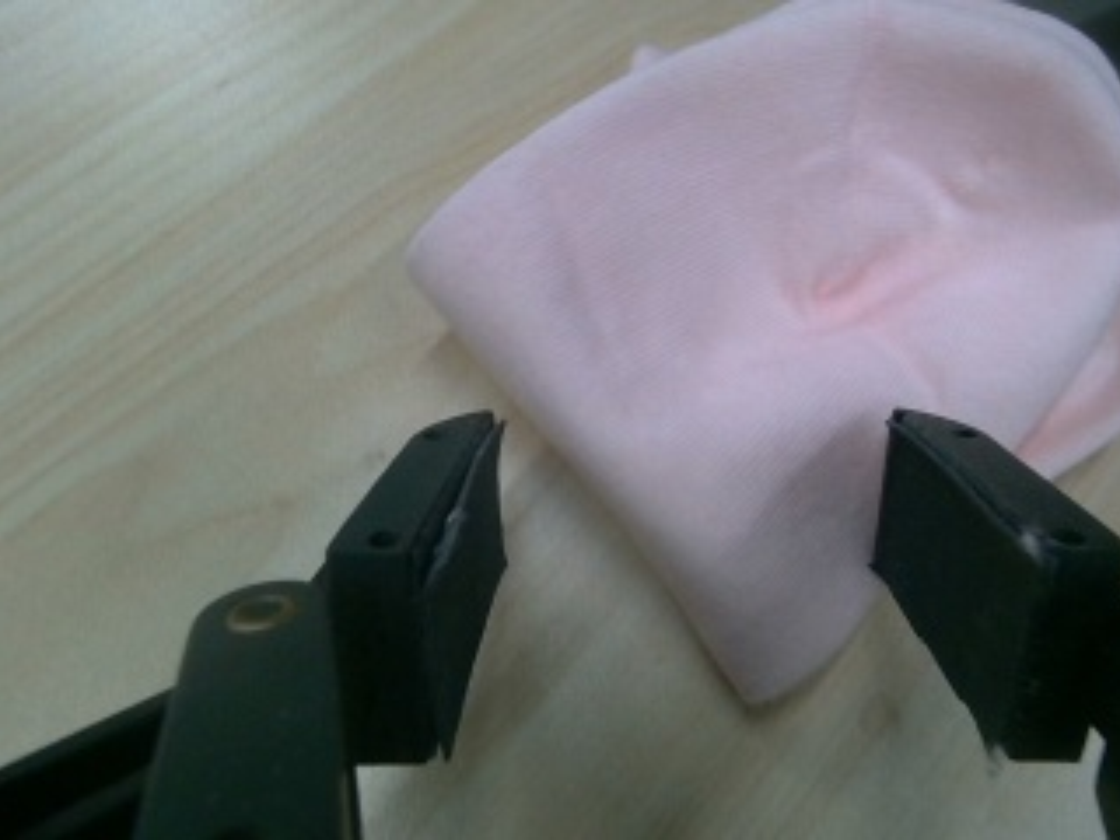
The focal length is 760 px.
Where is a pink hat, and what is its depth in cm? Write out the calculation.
Position in the image: (820, 295)
Edge pixels: (585, 470), (1104, 66)
Size in the image = √((1104 − 585)² + (470 − 66)²) = 658 px
Physical size ≈ 8.4 cm
Distance from the camera = focal length × physical size / size in the image = 760 × 8.4 / 658 = 9.7 cm
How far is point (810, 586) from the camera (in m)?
0.09
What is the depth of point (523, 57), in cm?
15.2
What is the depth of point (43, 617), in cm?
10.9
